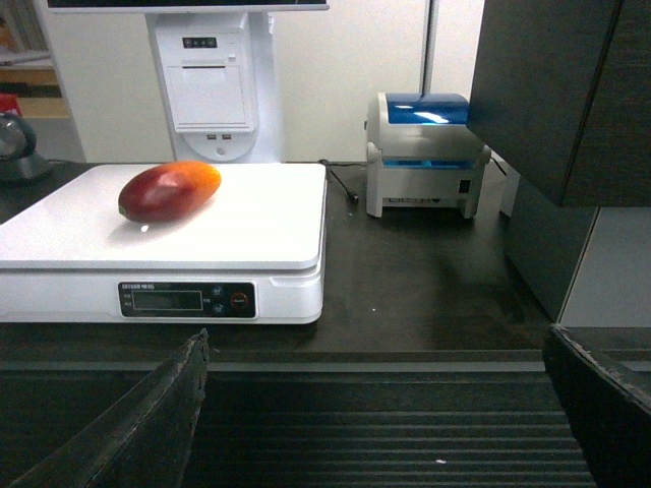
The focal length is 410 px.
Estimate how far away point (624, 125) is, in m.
0.277
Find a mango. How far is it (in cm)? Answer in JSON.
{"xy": [169, 190], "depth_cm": 42.0}
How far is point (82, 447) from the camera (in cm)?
6.6
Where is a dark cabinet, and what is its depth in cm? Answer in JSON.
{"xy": [549, 102], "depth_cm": 32.1}
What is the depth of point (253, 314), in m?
0.395
